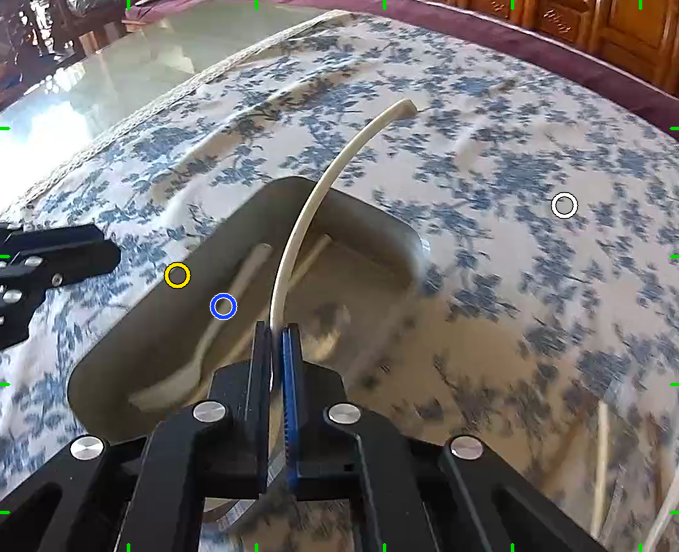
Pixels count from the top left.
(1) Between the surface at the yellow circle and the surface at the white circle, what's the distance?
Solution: About 0.336m, straight-line.
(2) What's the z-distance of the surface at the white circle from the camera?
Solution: Around 0.324m.
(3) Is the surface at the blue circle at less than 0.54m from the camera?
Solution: yep
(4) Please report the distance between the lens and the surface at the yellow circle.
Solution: Roughly 0.222m from the viewpoint.
